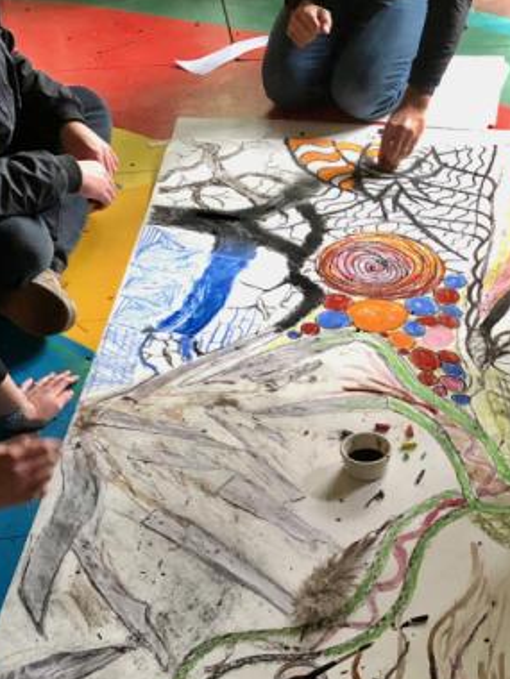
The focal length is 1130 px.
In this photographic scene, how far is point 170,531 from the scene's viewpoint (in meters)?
1.87

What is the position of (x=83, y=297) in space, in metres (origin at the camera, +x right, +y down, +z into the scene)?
(-0.37, -0.09, 2.53)

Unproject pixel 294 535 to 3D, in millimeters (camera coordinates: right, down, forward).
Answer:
(65, 324, 1842)

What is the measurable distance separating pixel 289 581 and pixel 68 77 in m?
2.20

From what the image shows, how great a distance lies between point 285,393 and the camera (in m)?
2.16

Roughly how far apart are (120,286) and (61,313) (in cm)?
18

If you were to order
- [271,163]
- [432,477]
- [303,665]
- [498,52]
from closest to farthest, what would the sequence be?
[303,665]
[432,477]
[271,163]
[498,52]

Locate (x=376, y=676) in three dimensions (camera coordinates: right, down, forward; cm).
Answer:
(18, 49, 160)

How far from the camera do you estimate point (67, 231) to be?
103 inches

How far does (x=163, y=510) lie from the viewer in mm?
1915

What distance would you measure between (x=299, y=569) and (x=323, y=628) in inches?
5.0

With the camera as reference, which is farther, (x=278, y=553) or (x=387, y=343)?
(x=387, y=343)

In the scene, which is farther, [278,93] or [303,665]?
[278,93]

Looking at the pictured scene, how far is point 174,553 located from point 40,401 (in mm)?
471

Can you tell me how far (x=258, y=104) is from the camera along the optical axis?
3.27 m

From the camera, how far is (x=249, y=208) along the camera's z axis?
108 inches

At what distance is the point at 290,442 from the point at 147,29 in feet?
7.12

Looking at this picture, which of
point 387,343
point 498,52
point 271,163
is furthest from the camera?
point 498,52

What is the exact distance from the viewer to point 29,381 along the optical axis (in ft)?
7.44

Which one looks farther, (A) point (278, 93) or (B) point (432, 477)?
(A) point (278, 93)

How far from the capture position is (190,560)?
5.96ft

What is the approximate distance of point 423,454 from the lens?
6.53ft

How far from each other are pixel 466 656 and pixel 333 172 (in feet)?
5.05
